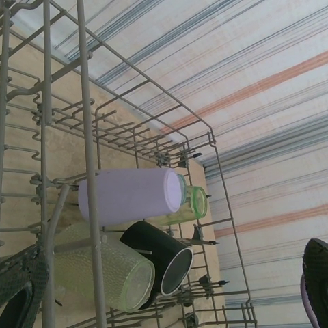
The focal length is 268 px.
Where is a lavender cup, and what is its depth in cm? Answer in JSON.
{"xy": [129, 194], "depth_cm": 35.3}
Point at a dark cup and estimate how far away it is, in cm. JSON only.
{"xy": [160, 256], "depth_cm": 38.1}
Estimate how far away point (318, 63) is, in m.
0.643
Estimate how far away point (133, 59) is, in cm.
58.9
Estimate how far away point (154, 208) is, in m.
0.345
